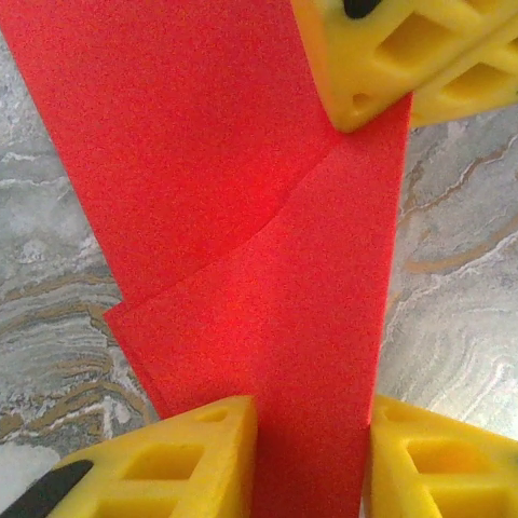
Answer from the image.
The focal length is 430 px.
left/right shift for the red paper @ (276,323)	Left by 0.6 centimetres
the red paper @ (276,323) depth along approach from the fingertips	1.6 centimetres
